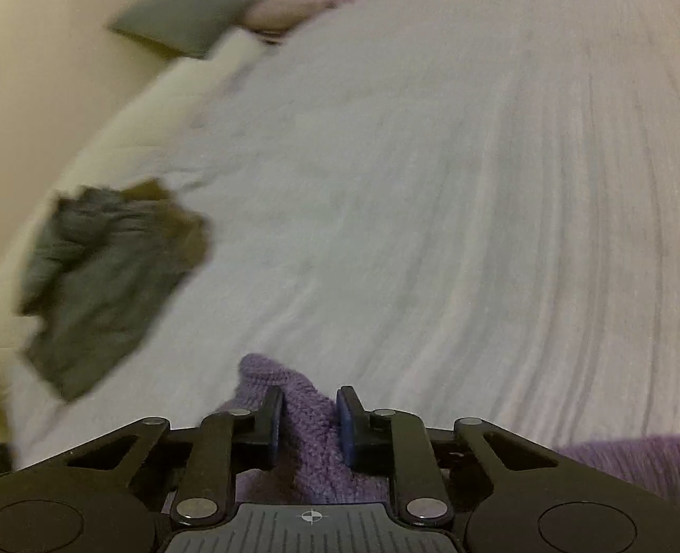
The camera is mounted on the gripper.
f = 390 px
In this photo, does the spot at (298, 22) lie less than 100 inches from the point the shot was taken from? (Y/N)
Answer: Y
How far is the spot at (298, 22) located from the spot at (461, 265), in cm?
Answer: Roughly 126.6 centimetres in a straight line.
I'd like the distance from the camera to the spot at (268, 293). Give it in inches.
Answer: Approximately 12.1 inches.
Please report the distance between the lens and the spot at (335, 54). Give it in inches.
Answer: 25.3 inches, roughly.
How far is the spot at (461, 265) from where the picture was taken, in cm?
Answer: Its depth is about 21.6 centimetres.
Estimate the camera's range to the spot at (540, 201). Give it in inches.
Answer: About 8.1 inches from the camera.
